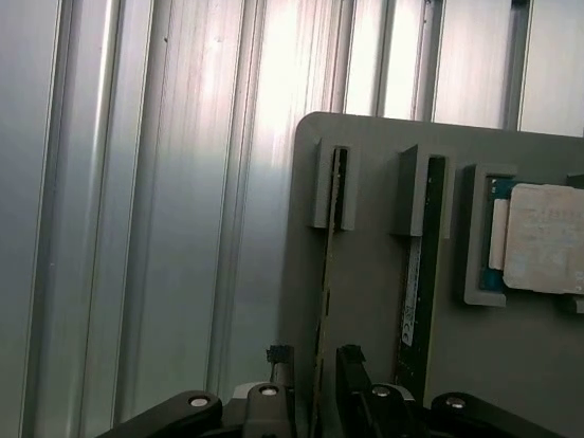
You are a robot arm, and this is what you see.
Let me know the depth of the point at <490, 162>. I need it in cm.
I'd say 17.9 centimeters.
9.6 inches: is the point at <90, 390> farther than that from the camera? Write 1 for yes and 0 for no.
0
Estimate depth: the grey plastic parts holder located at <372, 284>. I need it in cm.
The grey plastic parts holder located at <372, 284> sits about 17.7 centimeters away.
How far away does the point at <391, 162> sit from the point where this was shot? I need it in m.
0.179 meters, roughly.
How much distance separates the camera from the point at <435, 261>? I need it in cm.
That's 15.1 centimeters.
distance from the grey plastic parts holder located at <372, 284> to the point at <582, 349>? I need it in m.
About 0.096 meters, straight-line.
